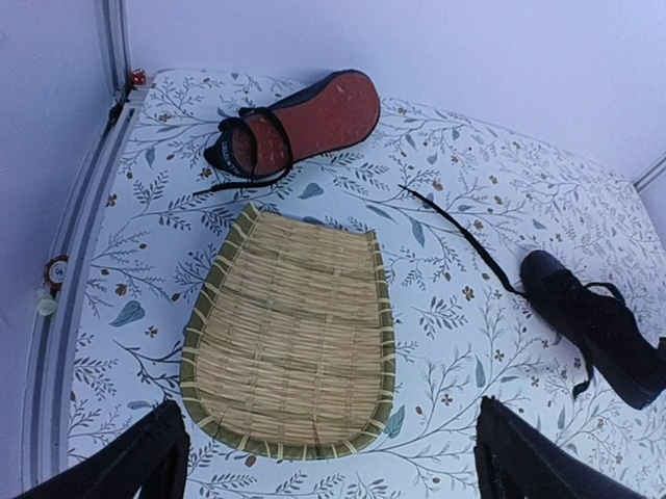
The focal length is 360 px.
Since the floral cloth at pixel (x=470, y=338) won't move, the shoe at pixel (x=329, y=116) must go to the right in the image to meet it.
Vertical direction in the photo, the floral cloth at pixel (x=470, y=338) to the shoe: up.
